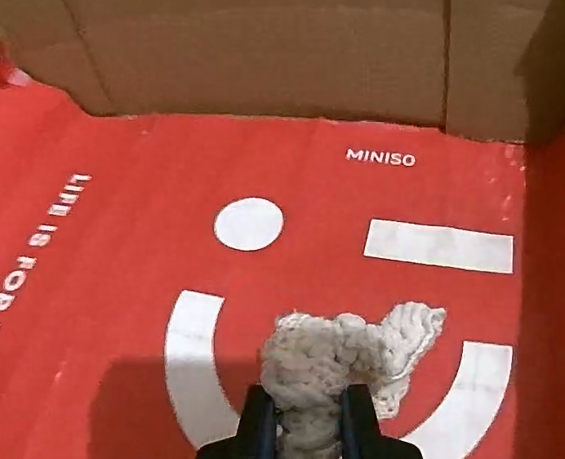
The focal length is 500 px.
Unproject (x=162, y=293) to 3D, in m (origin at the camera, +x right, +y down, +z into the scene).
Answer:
(-0.053, 0.028, 0.216)

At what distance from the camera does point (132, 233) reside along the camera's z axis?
9.63 inches

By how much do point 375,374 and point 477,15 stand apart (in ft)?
0.541

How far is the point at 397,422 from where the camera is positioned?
6.45 inches

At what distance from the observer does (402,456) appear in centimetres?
8.3

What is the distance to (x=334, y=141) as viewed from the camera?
0.262 meters

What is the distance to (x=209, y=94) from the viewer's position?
0.937 ft

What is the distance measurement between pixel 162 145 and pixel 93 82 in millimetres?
72

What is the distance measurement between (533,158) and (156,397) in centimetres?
20.9

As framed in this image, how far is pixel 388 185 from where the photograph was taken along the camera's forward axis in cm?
23.8

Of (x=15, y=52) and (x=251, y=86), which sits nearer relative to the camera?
(x=251, y=86)

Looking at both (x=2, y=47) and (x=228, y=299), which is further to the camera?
(x=2, y=47)

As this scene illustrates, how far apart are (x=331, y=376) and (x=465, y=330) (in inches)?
3.72

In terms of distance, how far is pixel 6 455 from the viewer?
17.6 centimetres

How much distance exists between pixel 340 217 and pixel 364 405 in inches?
5.35

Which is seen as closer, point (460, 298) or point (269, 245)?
point (460, 298)

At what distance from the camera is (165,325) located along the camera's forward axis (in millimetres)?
205

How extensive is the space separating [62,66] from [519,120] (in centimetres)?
27.4

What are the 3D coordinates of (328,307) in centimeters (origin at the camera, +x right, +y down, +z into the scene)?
(1.8, 3.1, 20.0)

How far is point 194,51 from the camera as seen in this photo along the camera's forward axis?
0.264m

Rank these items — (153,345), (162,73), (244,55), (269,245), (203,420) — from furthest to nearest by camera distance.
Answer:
(162,73) > (244,55) > (269,245) > (153,345) > (203,420)

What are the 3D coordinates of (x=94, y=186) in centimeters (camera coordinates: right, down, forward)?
(-10.8, -2.6, 27.6)

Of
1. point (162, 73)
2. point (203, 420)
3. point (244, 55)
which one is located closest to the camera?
point (203, 420)
